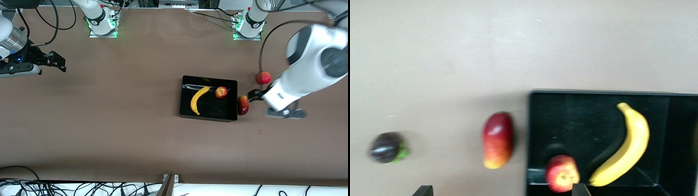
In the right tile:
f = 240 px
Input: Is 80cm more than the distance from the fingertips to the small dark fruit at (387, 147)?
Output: Yes
